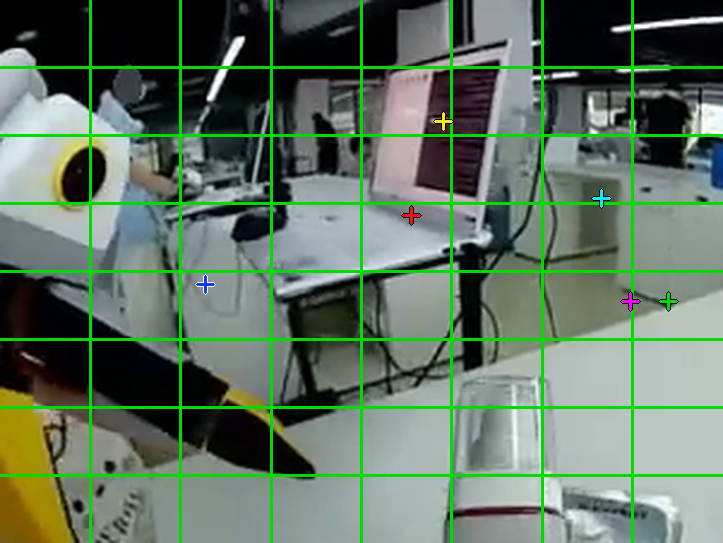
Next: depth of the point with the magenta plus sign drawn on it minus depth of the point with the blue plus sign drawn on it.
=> Roughly 0.94 m.
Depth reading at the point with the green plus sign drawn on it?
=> Roughly 2.53 m.
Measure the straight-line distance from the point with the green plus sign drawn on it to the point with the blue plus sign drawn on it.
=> Roughly 2.44 m.
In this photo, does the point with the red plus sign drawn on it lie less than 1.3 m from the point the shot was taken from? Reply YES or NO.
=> YES.
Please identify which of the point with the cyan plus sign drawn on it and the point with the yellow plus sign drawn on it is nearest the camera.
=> The point with the yellow plus sign drawn on it.
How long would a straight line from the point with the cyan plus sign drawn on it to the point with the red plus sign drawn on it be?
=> Roughly 3.37 m.
